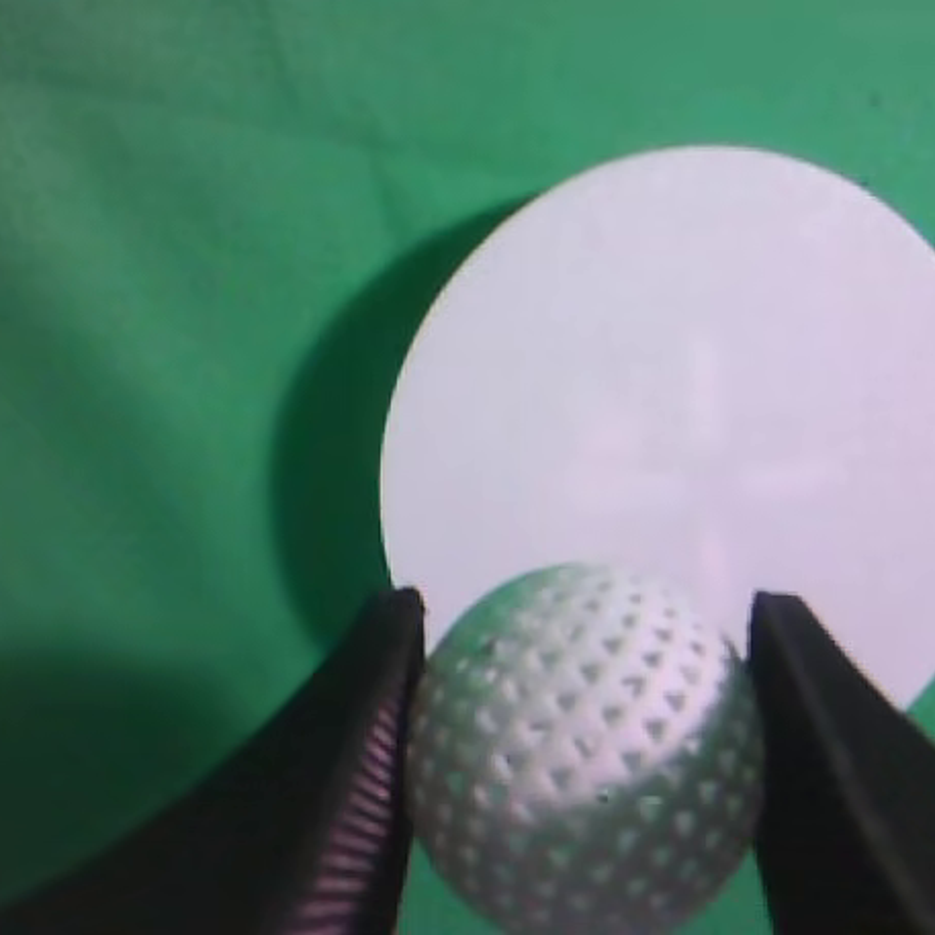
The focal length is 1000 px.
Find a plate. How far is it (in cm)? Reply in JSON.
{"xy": [739, 383], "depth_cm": 18.9}
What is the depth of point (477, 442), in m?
0.18
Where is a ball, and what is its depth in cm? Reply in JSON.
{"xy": [586, 745], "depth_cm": 9.2}
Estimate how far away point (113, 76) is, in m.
0.19
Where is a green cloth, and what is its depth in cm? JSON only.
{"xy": [105, 260], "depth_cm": 19.0}
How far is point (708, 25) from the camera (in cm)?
19.3
